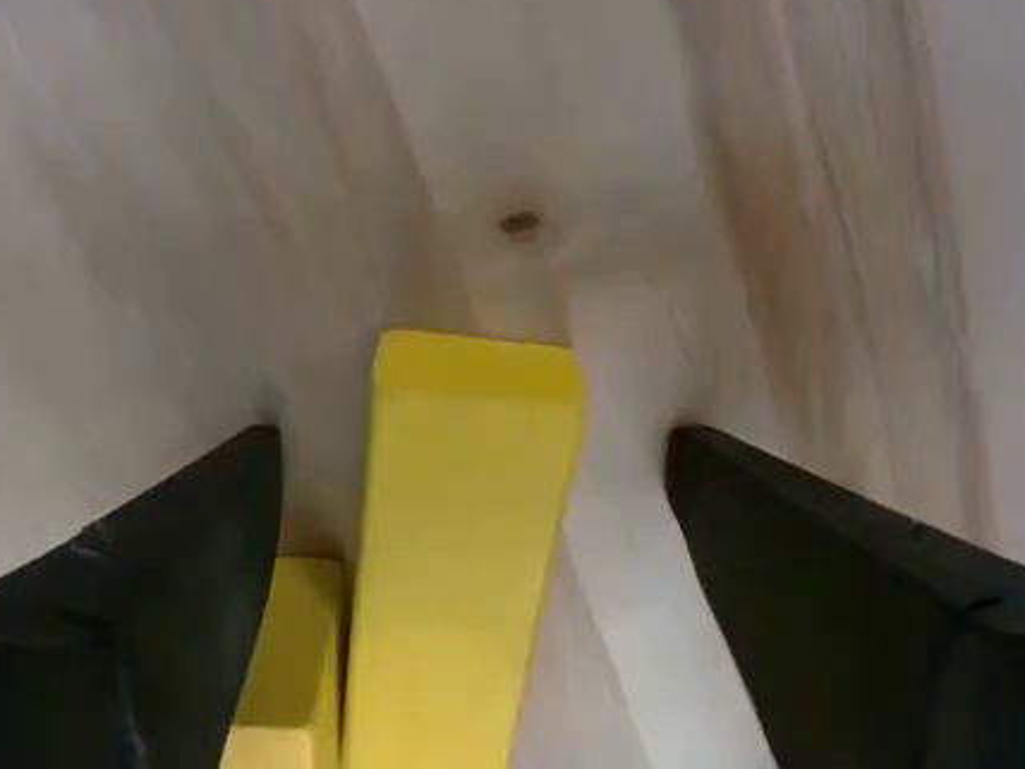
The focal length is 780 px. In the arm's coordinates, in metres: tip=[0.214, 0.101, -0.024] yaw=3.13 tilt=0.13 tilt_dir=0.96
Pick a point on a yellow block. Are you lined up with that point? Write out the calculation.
Yellow block: pixel (480, 398)
Going straight down, the gripper lands at: (501, 467)
Error right in the image: about -0.003 m
Error up in the image: about 0.025 m
Image right, in the arm's axes = (cos(yaw), sin(yaw)) = (cos(3.13), sin(3.13)) = (-1.000, 0.012)
Image up, in the arm's axes = (-sin(yaw), cos(yaw)) = (-0.012, -1.000)
Move = error right * image right + error up * image up = -0.003 * (-1.000, 0.012) + 0.025 * (-0.012, -1.000) = (0.003, -0.025) m
Goal = tip + move = (0.214, 0.101) + (0.003, -0.025) = (0.217, 0.076) m
Distance to move = sqrt(0.003^2 + (-0.025)^2) = 0.025 m
Lined up (within 0.02 m)? 0.025 >= 0.02, so no
